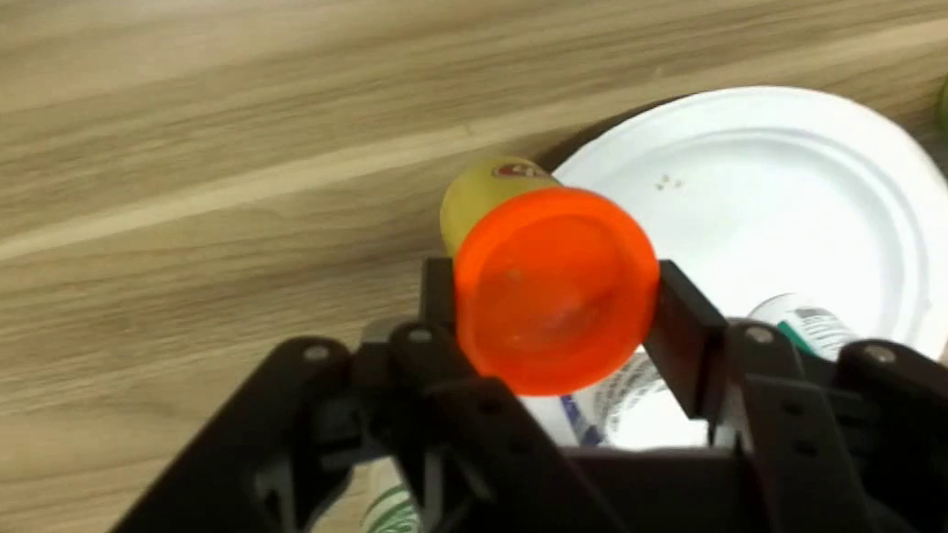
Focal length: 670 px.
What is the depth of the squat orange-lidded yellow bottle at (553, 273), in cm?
15.5
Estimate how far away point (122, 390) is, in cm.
30.1
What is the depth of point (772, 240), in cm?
29.3
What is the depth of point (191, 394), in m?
0.304
